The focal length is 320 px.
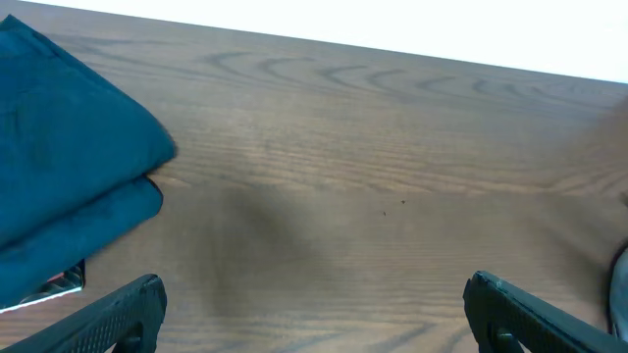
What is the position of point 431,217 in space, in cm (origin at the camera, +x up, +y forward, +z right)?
(-5.7, 45.4, 16.4)

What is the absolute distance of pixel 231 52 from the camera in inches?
21.95

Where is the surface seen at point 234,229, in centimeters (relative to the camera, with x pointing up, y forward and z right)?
(-6.3, 38.3, -9.9)

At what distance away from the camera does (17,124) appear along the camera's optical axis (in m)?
0.29

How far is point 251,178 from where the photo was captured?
427 mm

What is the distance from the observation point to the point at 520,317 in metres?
0.07

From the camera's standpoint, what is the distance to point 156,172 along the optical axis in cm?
40.3

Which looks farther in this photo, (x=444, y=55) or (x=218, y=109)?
(x=444, y=55)

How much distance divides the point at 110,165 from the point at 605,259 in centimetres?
68.1

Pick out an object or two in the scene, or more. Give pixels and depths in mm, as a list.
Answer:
- small white tag (62, 282): 302 mm

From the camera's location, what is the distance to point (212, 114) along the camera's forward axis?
47.3 cm

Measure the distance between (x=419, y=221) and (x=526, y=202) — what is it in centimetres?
20.5

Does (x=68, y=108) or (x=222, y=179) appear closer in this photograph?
(x=68, y=108)

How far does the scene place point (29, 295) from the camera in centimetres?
29.3

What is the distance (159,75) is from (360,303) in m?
0.44

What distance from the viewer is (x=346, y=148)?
19.36 inches

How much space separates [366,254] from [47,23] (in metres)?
0.61

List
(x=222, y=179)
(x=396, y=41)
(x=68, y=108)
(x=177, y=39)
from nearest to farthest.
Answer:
(x=68, y=108), (x=222, y=179), (x=177, y=39), (x=396, y=41)
